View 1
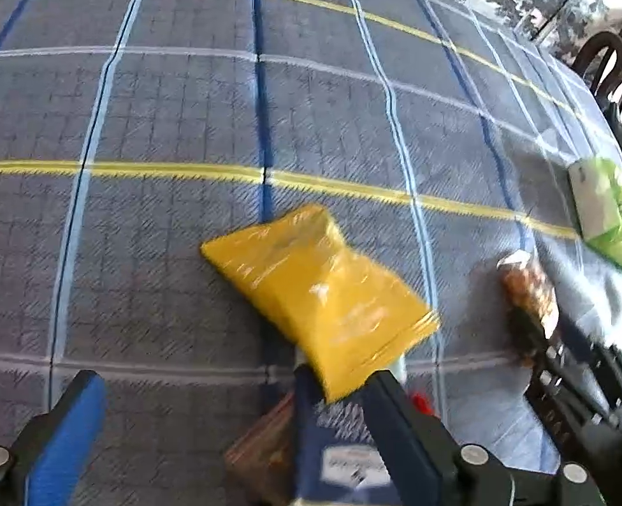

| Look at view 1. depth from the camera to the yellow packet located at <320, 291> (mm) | 164 |
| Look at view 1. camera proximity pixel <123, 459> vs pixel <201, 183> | pixel <123, 459> |
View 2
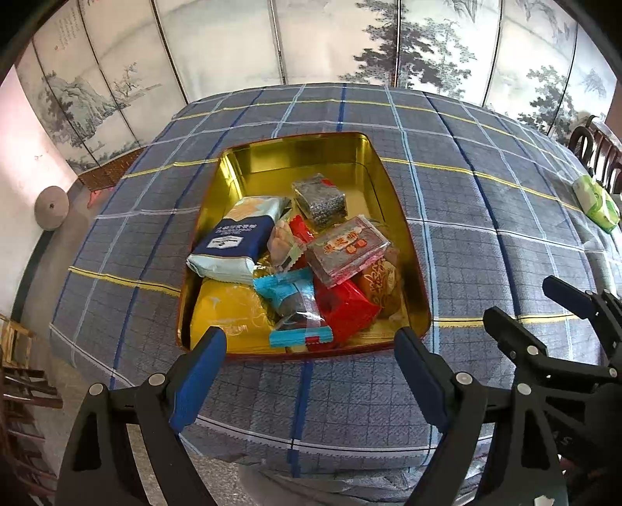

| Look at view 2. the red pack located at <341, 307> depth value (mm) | 161 |
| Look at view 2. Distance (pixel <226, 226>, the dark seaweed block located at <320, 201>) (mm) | 86 |
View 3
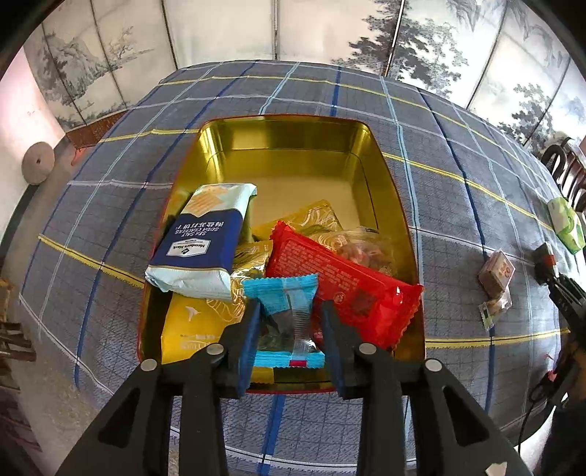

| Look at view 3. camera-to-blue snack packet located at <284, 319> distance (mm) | 116 |
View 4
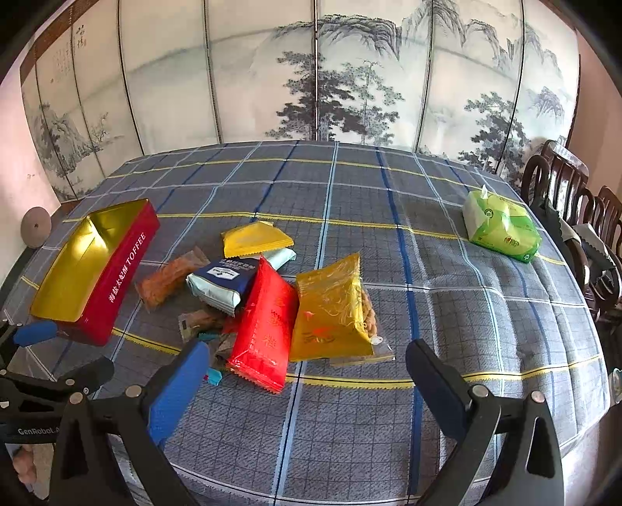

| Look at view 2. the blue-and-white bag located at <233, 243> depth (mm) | 177 |
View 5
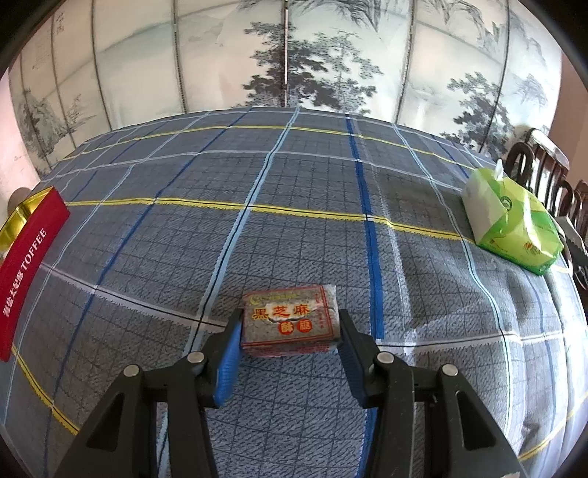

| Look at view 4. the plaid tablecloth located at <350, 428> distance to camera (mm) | 157 |
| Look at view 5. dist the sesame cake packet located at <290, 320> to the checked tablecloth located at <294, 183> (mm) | 150 |
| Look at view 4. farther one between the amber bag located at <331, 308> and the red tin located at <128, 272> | red tin |
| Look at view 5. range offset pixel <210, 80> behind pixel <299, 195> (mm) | 508 |
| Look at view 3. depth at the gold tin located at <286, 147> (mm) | 238 |
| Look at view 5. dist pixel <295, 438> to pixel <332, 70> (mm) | 989 |
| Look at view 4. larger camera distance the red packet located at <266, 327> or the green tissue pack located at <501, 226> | green tissue pack |
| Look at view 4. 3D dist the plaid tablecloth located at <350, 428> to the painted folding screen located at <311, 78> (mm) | 1082 |
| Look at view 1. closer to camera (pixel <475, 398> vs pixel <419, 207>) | pixel <475, 398> |
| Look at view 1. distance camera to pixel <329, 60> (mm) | 286 |
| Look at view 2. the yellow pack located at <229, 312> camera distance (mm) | 161 |
